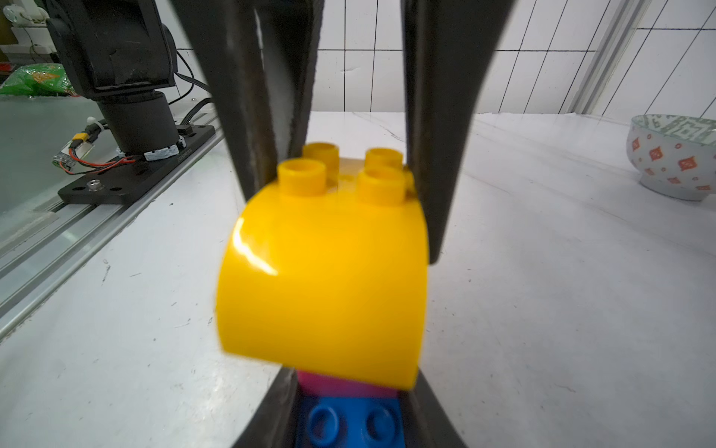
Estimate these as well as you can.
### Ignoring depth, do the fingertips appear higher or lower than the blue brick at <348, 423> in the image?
higher

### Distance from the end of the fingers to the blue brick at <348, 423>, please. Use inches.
1.0

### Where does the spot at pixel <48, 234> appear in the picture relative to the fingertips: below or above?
above

